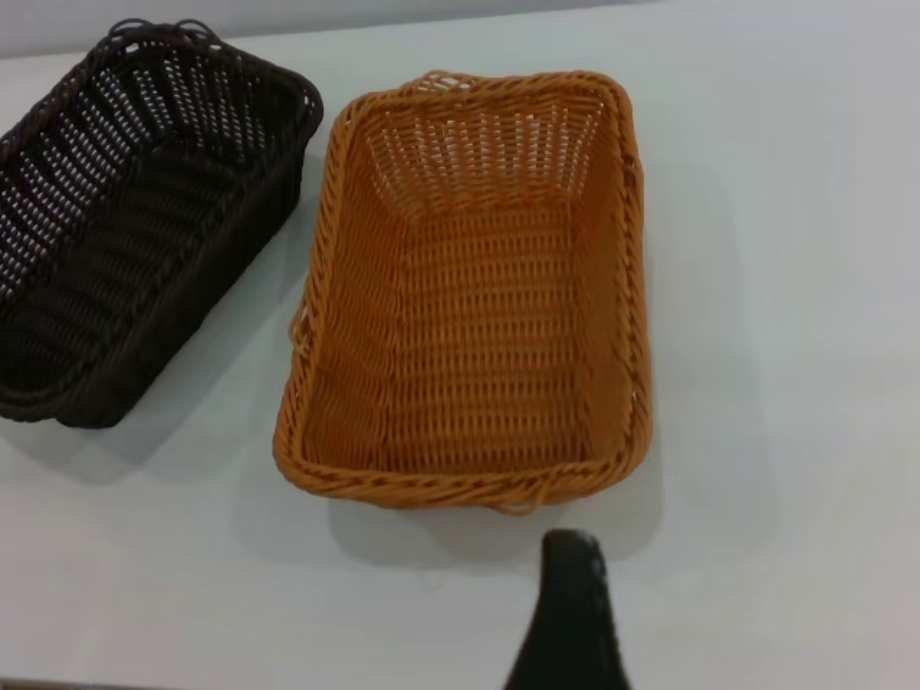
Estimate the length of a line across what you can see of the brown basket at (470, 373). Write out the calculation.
Physical size ≈ 18.8 cm
Edge pixels: (305, 291), (643, 291)
Size in pixels = 643 - 305 = 338 px
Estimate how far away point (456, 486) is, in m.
0.427
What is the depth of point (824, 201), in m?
0.575
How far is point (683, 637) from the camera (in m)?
0.454
